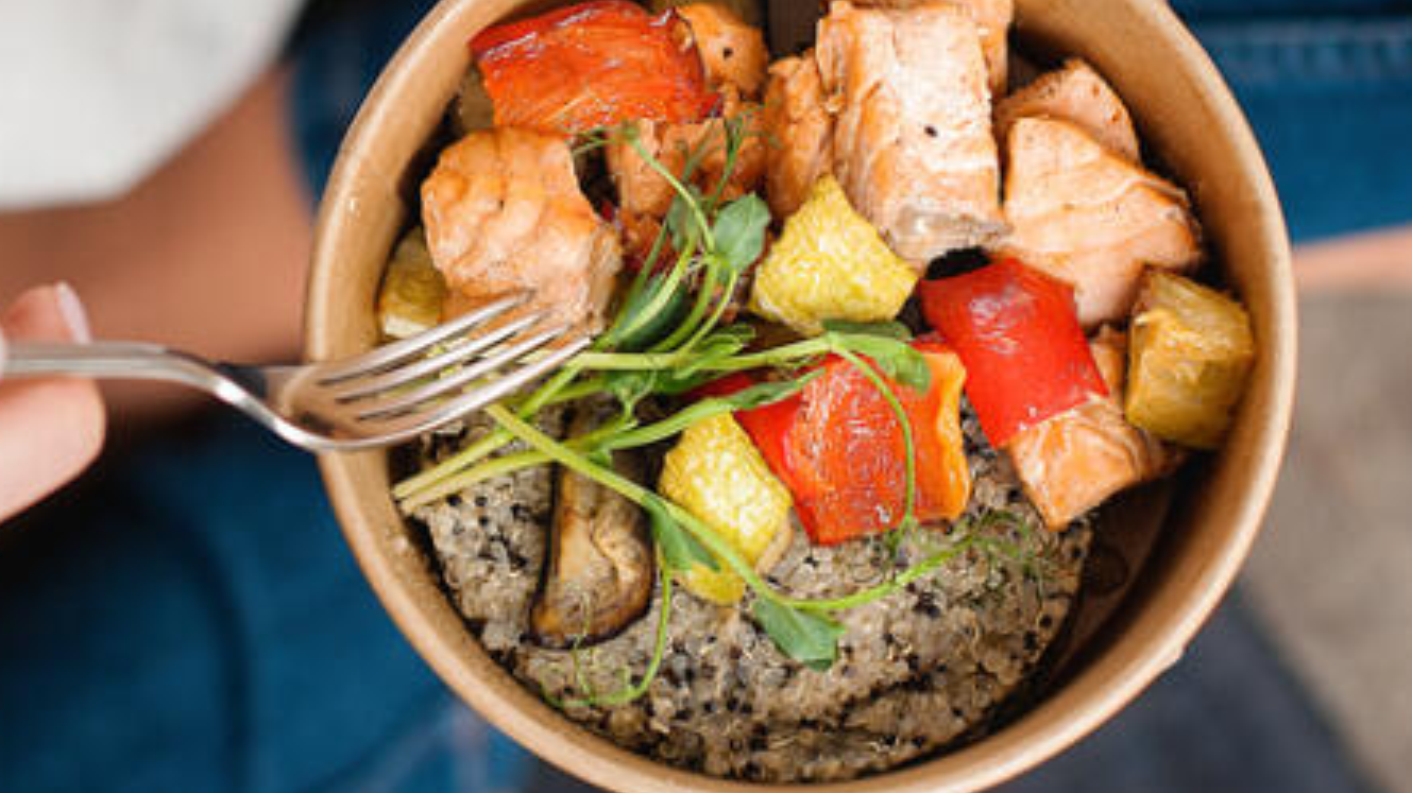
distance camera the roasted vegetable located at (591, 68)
32.5 centimetres

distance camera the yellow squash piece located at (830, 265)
31.6 centimetres

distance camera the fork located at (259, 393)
31.5 centimetres

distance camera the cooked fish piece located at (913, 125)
31.4 centimetres

